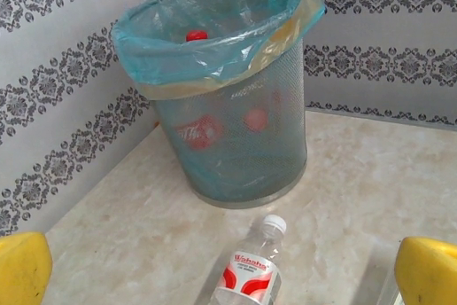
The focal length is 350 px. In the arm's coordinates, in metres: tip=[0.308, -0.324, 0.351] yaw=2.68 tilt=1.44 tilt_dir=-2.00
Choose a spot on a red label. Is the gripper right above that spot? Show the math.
Red label: pixel (243, 283)
Spot straight below the gripper: below the picture
Gap right in the picture ≈ -0.033 m
Gap up in the picture ≈ 0.159 m
Picture right, in the arm's axes = (cos(yaw), sin(yaw)) = (cos(2.68), sin(2.68)) = (-0.895, 0.445)
Picture up, in the arm's axes = (-sin(yaw), cos(yaw)) = (-0.445, -0.895)
Move = gap right × picture right + gap up × picture up = -0.033 × (-0.895, 0.445) + 0.159 × (-0.445, -0.895) = (-0.041, -0.157) m
Target = tip + move = (0.308, -0.324) + (-0.041, -0.157) = (0.267, -0.481) m
Distance to move = √((-0.041)² + (-0.157)²) = 0.162 m
Lined up (within 0.02 m)? 0.162 ≥ 0.02, so no
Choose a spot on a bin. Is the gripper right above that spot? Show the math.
Bin: pixel (226, 87)
Spot straight below the gripper: below the picture
Gap right in the picture ≈ -0.018 m
Gap up in the picture ≈ 0.294 m
Picture right, in the arm's axes = (cos(yaw), sin(yaw)) = (cos(2.68), sin(2.68)) = (-0.895, 0.445)
Picture up, in the arm's axes = (-sin(yaw), cos(yaw)) = (-0.445, -0.895)
Move = gap right × picture right + gap up × picture up = -0.018 × (-0.895, 0.445) + 0.294 × (-0.445, -0.895) = (-0.115, -0.271) m
Target = tip + move = (0.308, -0.324) + (-0.115, -0.271) = (0.193, -0.595) m
Distance to move = √((-0.115)² + (-0.271)²) = 0.294 m
Lined up (within 0.02 m)? 0.294 ≥ 0.02, so no
